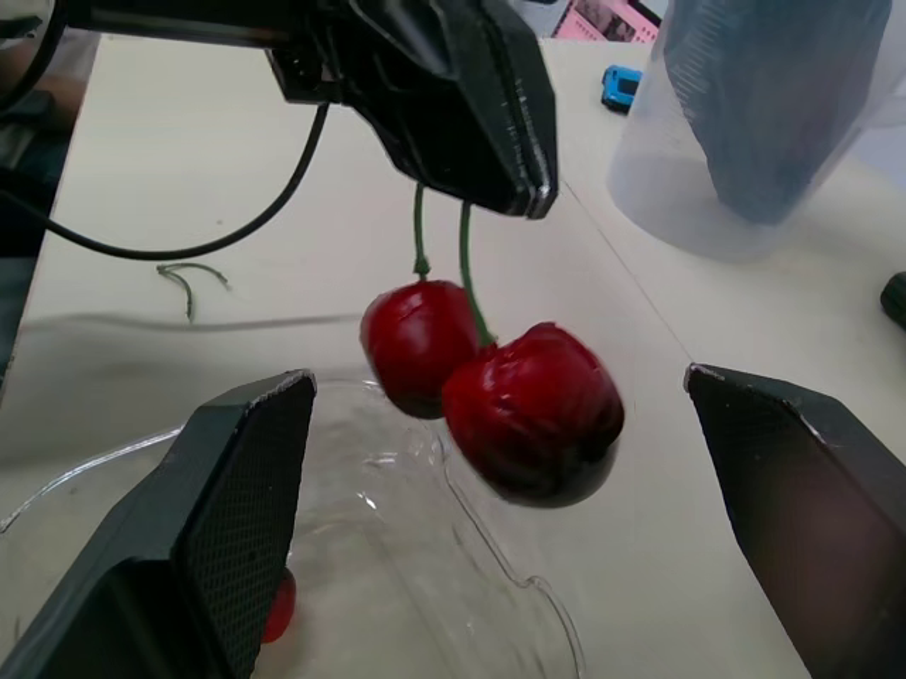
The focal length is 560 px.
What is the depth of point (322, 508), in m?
0.254
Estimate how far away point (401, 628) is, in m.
0.225
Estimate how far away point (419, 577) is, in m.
0.239
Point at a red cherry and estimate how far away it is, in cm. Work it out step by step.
Pixel: (532, 410)
Edges: (487, 348), (594, 491)
Size in pixels = √((594 − 487)² + (491 − 348)²) = 179 px
Real size ≈ 2.7 cm
Distance = focal length × real size ÷ size in pixels = 560 × 2.7 ÷ 179 = 8.4 cm
